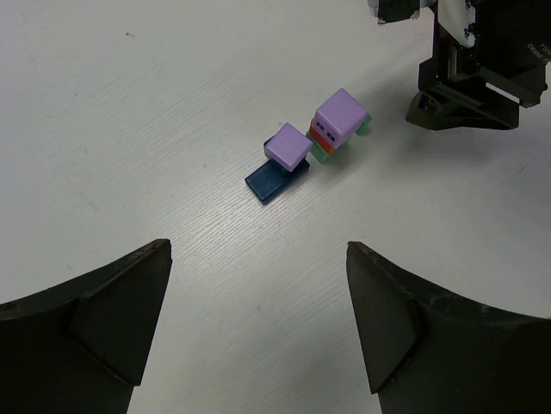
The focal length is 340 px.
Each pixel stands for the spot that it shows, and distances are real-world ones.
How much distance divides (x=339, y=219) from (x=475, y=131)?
173 millimetres

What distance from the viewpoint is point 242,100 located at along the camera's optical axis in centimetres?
35.9

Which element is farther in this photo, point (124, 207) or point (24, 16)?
point (24, 16)

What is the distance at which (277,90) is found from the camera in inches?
14.20

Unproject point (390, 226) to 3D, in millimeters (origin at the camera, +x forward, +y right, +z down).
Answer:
(335, 120, 16)

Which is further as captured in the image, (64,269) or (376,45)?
(376,45)

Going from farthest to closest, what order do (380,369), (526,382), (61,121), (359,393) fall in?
(61,121), (359,393), (380,369), (526,382)

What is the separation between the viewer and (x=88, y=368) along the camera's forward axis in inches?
3.33

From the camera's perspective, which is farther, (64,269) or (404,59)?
(404,59)

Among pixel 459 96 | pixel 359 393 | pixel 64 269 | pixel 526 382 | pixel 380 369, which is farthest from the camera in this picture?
pixel 64 269

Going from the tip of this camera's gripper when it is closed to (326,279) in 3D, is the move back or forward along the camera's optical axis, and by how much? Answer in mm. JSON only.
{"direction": "forward", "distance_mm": 177}

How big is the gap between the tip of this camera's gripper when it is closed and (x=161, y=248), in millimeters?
40

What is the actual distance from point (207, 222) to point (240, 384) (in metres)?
0.154

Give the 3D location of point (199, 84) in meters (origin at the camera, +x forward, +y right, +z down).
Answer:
(0.363, -0.075, -0.136)

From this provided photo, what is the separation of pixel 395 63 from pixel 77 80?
0.346 m

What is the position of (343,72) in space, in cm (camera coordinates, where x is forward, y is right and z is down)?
(36.4, 8.0, -14.9)

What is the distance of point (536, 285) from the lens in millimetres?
323

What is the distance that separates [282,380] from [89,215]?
0.817 ft

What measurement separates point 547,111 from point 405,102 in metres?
0.151

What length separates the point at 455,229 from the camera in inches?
13.12

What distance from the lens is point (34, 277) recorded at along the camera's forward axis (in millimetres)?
330

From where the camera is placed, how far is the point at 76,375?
79 mm

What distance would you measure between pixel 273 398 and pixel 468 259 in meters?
0.230

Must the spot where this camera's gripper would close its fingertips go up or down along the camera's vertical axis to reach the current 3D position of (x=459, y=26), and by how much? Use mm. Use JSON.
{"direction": "up", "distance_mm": 130}

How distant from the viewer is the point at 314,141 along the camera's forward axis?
0.319 metres

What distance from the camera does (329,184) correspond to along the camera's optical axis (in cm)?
34.3

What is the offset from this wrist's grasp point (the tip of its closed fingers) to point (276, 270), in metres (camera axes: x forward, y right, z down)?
(0.179, 0.013, 0.041)
